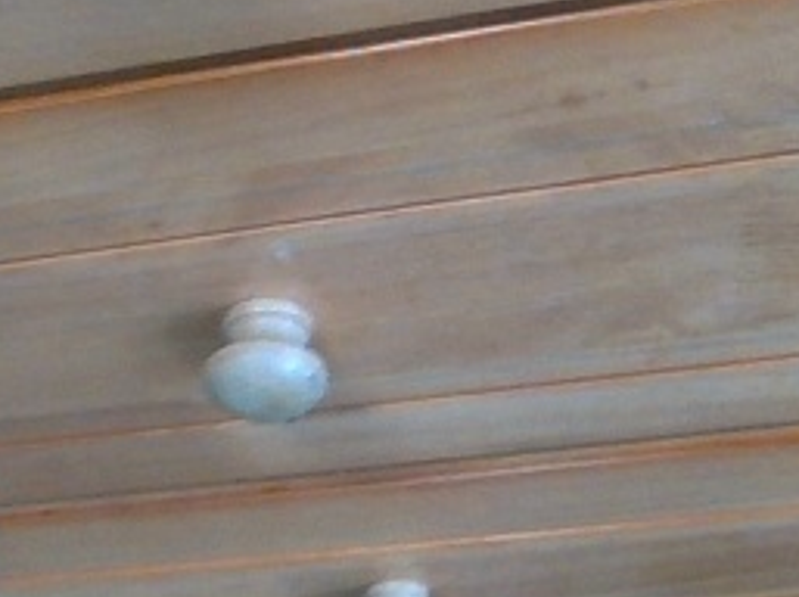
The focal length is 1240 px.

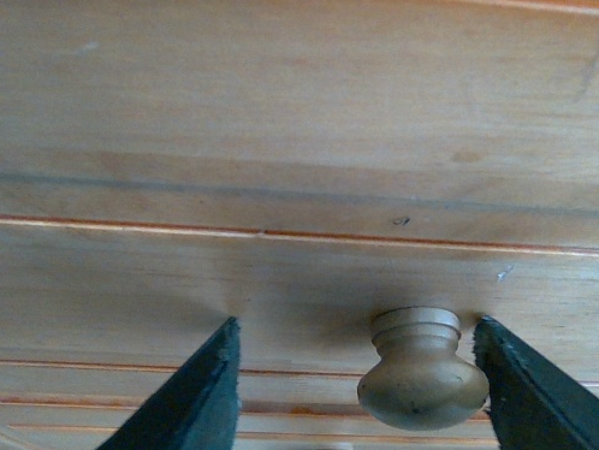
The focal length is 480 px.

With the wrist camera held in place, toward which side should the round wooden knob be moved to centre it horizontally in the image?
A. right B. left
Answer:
B
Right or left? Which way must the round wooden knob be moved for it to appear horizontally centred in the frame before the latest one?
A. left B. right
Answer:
B
